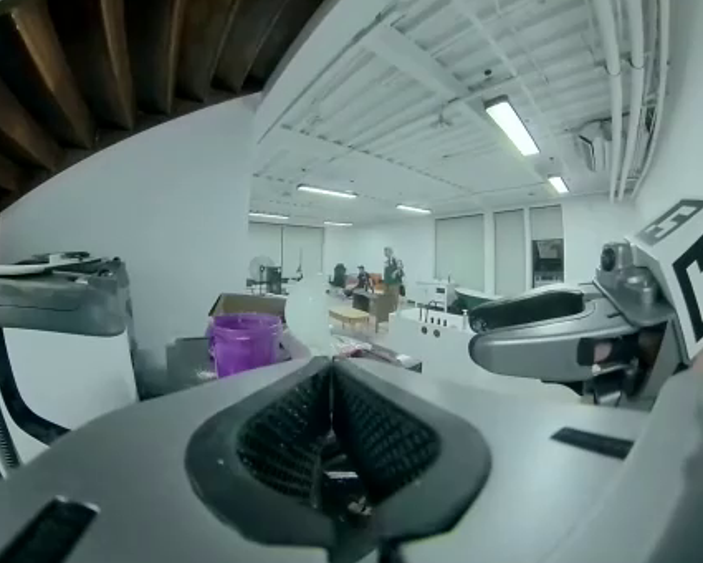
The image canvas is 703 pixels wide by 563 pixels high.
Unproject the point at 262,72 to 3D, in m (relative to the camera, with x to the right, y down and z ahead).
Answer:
(-0.666, -1.586, 1.421)

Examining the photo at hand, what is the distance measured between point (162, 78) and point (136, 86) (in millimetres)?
208

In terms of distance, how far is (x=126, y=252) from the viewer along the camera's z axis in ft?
4.118

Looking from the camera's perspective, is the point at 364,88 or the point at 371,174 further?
the point at 371,174

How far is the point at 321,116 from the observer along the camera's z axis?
2.218 m

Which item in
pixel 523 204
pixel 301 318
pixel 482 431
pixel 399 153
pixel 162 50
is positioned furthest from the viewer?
pixel 523 204

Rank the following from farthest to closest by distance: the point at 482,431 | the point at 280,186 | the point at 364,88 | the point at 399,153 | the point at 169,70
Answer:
the point at 280,186
the point at 399,153
the point at 364,88
the point at 169,70
the point at 482,431

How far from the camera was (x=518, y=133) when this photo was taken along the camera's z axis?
174.1 cm

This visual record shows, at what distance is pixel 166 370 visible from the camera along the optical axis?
1548mm

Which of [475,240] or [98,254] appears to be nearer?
[98,254]

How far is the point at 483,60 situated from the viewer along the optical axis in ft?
4.336

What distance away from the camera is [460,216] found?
5.499 m

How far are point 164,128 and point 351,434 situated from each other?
202.5 centimetres

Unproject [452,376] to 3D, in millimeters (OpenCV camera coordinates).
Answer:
(1257, 1209, 3063)

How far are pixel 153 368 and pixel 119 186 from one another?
128.6cm

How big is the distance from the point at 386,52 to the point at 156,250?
6.525 feet

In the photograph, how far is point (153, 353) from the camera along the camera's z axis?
146.8cm

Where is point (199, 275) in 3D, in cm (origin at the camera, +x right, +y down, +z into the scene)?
(-108.6, -1.1, 161.8)

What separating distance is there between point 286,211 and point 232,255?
10.723 feet

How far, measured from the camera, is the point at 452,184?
421.9 cm

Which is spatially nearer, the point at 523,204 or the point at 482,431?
the point at 482,431

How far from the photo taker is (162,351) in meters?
1.517

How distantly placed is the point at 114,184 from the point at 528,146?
11.301ft
